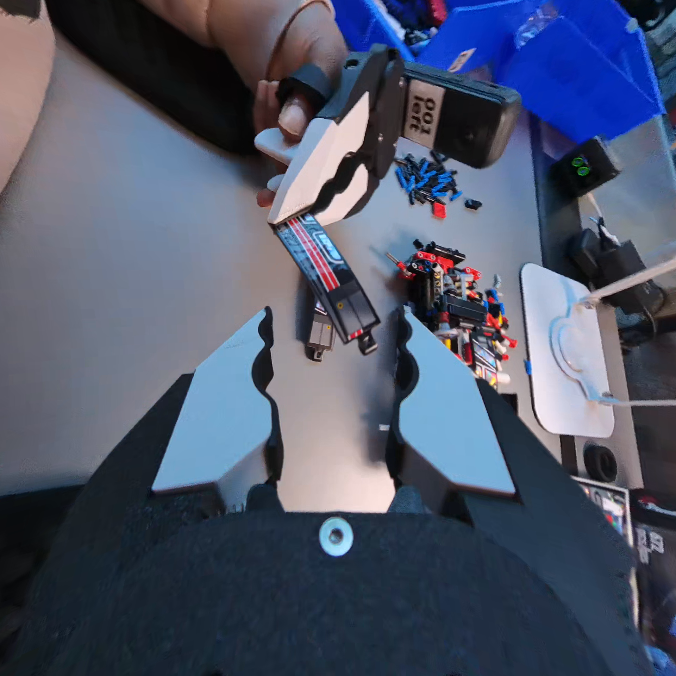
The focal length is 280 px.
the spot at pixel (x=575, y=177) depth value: 48.9cm
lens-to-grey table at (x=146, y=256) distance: 21.0cm
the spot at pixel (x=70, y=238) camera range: 19.3cm
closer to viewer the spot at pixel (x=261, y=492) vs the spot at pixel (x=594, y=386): The spot at pixel (x=261, y=492)
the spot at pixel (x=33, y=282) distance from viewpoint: 18.0cm
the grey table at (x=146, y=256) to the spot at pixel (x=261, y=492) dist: 21.7cm
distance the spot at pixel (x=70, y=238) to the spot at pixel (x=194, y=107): 14.2cm
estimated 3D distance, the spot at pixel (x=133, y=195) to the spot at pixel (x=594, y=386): 56.5cm
